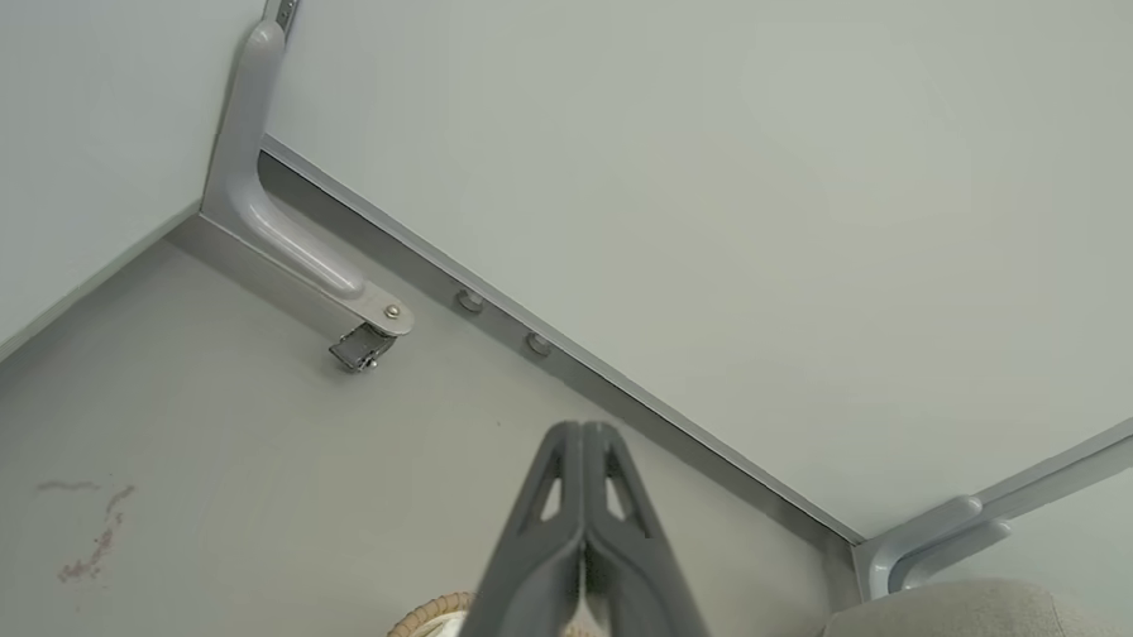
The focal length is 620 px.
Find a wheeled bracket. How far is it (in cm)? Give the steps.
Pixel: (949, 532)
Opposite edges: (857, 579), (983, 518)
Size in the image = √((983 − 857)² + (579 − 518)²) = 140 px
Actual size ≈ 18.5 cm
Distance from the camera = focal length × actual size ÷ size in the image = 620 × 18.5 ÷ 140 = 81.9 cm
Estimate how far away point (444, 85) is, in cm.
55.9
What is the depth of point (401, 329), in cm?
59.9
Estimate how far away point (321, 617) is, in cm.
48.4
